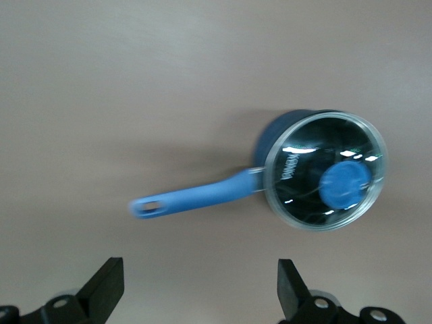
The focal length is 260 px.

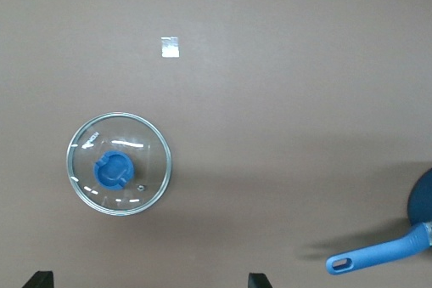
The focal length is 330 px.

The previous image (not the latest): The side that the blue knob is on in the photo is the right.
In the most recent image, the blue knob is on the left.
